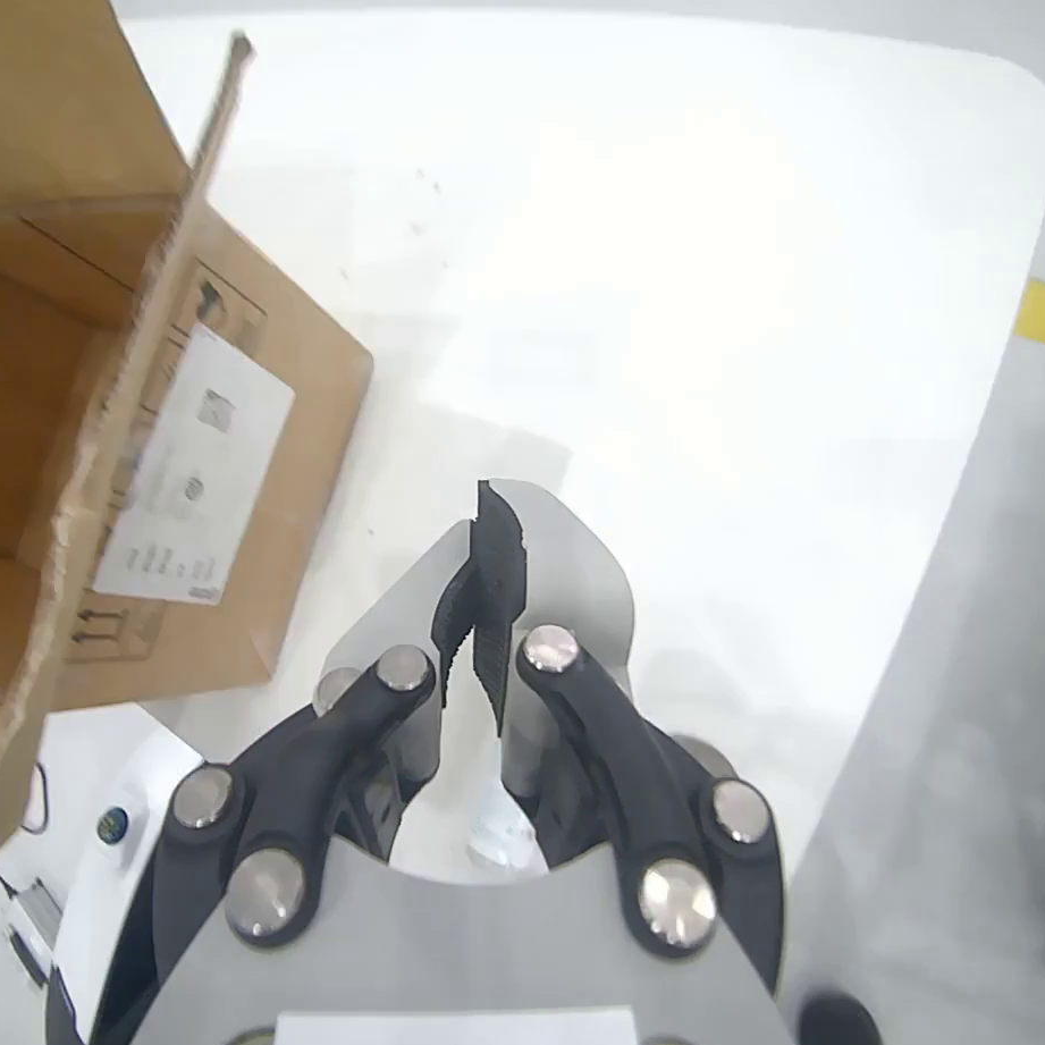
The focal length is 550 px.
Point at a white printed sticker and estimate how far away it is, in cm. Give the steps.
Pixel: (193, 481)
Edges: (152, 600), (245, 354)
Span in pixels = sqrt((245 - 152)^2 + (600 - 354)^2) = 263 px
Physical span ≈ 12.8 cm
Depth = focal length * physical span / span in pixels = 550 * 12.8 / 263 = 26.8 cm
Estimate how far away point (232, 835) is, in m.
0.067
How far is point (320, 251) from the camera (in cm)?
41.4
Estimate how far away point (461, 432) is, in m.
0.350
